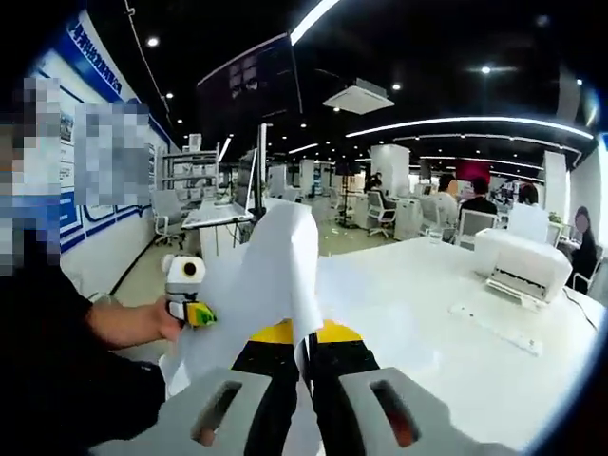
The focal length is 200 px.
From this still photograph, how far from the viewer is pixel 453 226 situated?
78.91 inches

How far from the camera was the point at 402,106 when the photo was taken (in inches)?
120.01

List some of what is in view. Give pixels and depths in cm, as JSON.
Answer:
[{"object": "white worktop", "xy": [427, 285], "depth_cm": 47.3}]

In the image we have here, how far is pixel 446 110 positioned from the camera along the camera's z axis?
8.641 feet

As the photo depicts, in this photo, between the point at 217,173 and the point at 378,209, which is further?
the point at 217,173

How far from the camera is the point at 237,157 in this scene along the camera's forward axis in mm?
4714

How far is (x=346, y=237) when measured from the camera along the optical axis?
372.1 centimetres

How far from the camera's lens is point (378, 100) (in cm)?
252.0

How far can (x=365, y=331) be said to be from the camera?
0.328 meters

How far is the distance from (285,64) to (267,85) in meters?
0.108

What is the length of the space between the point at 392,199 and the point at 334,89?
221.1 centimetres

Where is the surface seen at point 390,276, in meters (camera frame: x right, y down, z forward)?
(0.256, 0.135, 0.543)

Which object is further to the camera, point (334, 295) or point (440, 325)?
point (334, 295)

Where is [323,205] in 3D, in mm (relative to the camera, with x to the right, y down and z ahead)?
(479, -643, 5007)

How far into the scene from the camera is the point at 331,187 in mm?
4876

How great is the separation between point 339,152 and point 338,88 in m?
2.388

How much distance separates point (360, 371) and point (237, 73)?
92.5cm

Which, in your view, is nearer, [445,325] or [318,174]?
[445,325]
